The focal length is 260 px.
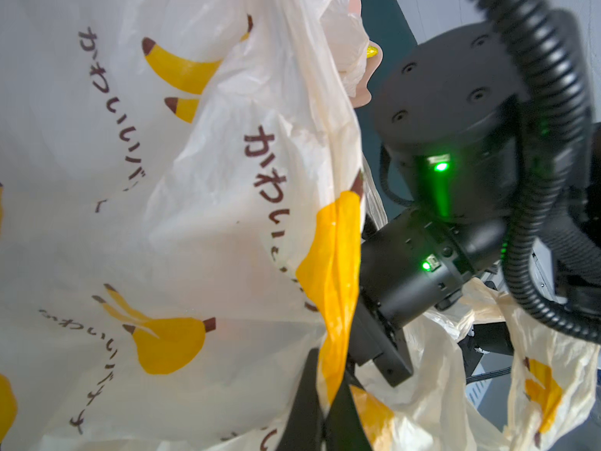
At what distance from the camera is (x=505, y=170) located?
0.312 feet

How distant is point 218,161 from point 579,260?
0.490ft

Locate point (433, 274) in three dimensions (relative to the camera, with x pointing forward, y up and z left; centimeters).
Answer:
(14.8, -2.7, -7.9)

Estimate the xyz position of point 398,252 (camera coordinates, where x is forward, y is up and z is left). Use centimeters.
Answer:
(15.6, -1.5, -6.1)

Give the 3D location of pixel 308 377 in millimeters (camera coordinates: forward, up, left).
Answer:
(81, -44, -3)

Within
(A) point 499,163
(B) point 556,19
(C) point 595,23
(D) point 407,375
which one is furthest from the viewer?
(C) point 595,23

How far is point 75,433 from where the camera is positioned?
0.13 metres

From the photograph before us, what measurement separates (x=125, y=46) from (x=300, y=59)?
100 mm

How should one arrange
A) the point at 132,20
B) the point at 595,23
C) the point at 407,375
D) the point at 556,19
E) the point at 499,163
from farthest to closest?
the point at 595,23 > the point at 407,375 > the point at 132,20 > the point at 499,163 > the point at 556,19

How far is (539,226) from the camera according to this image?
9.5cm

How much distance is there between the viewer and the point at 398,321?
0.513ft

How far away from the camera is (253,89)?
0.08m

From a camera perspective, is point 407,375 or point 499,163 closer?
point 499,163

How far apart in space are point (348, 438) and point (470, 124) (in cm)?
9.7

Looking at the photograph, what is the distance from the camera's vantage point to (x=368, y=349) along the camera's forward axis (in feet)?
0.47

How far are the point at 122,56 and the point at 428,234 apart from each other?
177 millimetres

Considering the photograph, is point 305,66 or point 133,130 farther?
point 133,130

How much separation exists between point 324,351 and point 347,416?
0.02 m

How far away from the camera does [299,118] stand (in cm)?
7.0

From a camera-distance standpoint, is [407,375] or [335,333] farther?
[407,375]

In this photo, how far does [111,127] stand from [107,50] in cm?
3.2

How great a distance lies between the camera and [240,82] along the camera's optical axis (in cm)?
7.8

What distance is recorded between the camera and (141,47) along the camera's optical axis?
120 mm
